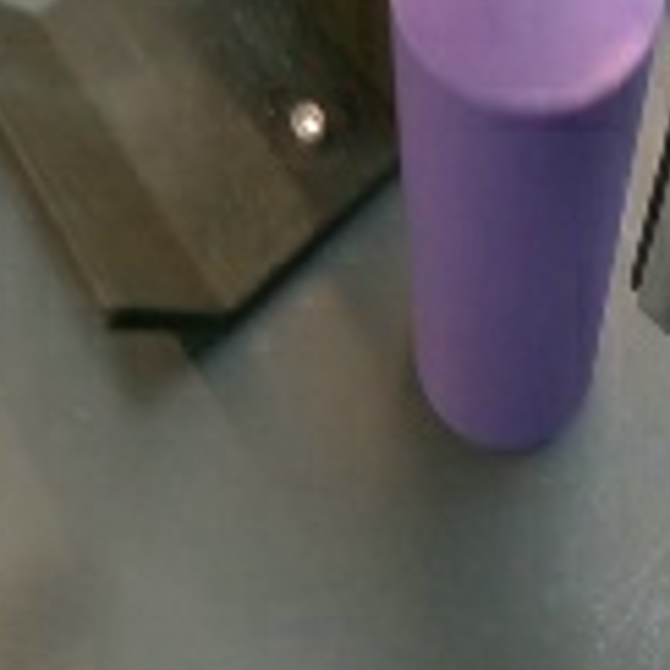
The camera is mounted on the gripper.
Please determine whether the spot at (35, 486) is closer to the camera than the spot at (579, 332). No
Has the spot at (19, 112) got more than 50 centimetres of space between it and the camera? No
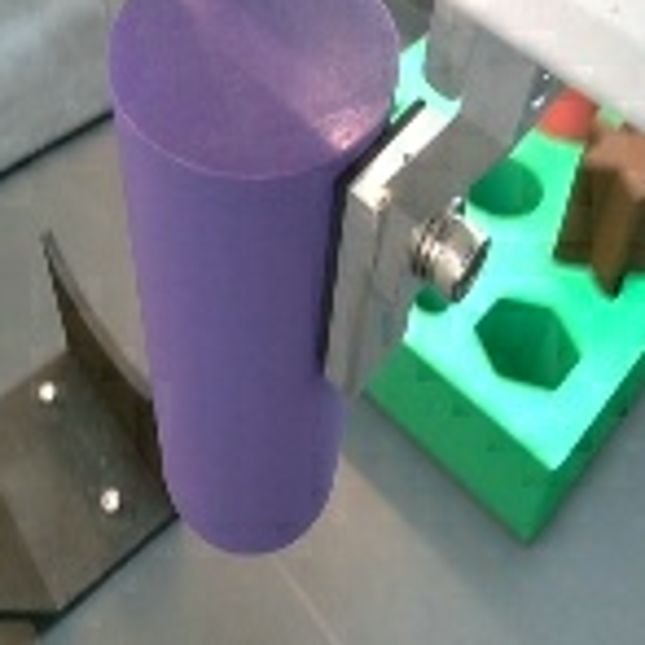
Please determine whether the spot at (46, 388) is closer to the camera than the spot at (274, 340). No
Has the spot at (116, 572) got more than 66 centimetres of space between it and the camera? No
